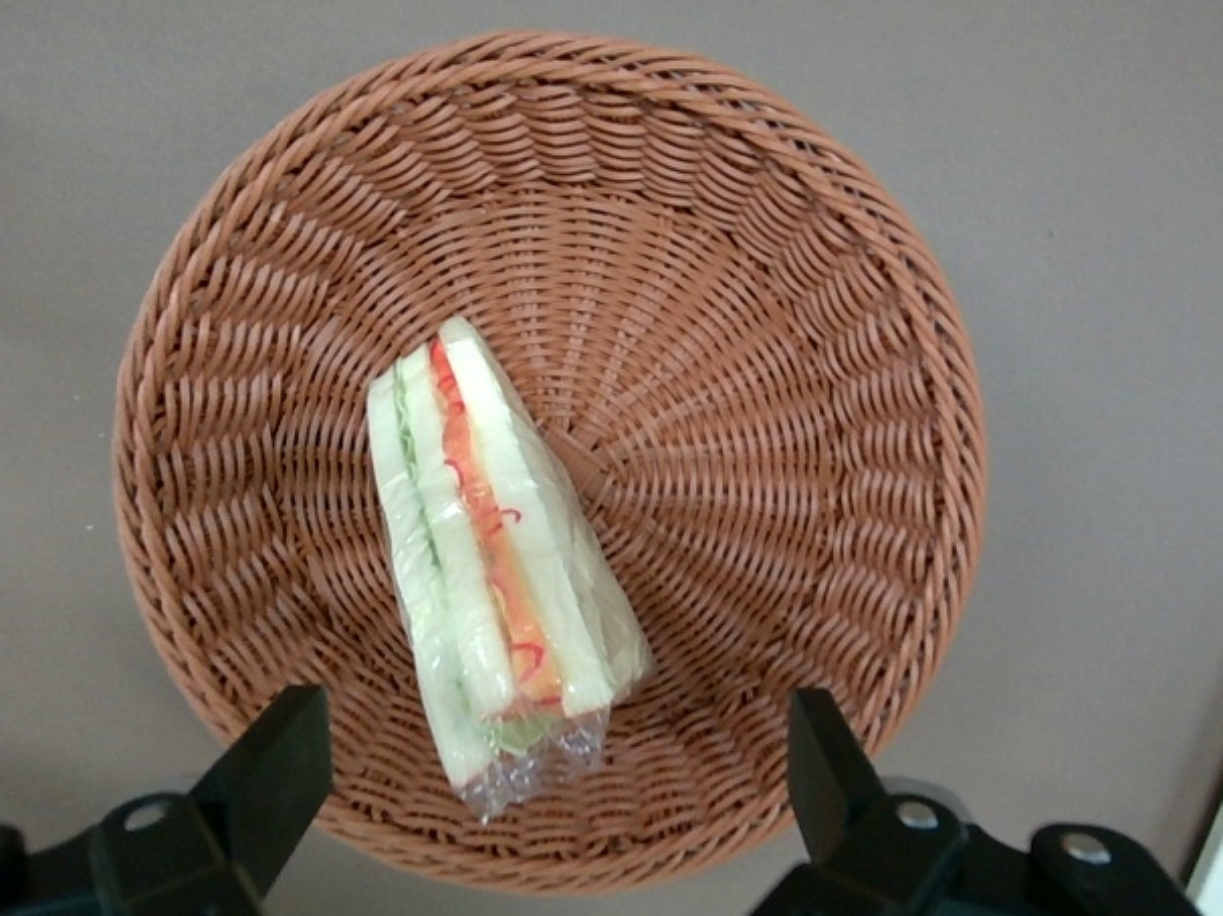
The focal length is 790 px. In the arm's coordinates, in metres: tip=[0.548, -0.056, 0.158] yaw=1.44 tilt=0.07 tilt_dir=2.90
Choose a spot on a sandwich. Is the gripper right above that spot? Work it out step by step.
Sandwich: at (501, 571)
Going straight down, the gripper lands at: (574, 639)
Offset right in the picture: about -0.021 m
Offset up in the picture: about 0.014 m
Picture right, in the arm's axes = (cos(yaw), sin(yaw)) = (cos(1.44), sin(1.44)) = (0.130, 0.991)
Picture up, in the arm's axes = (-sin(yaw), cos(yaw)) = (-0.991, 0.130)
Move = offset right * picture right + offset up * picture up = -0.021 * (0.130, 0.991) + 0.014 * (-0.991, 0.130) = (-0.017, -0.019) m
Target = tip + move = (0.548, -0.056) + (-0.017, -0.019) = (0.531, -0.075) m
Distance to move = sqrt((-0.017)^2 + (-0.019)^2) = 0.025 m
Lined up (within 0.02 m)? 0.025 >= 0.02, so no
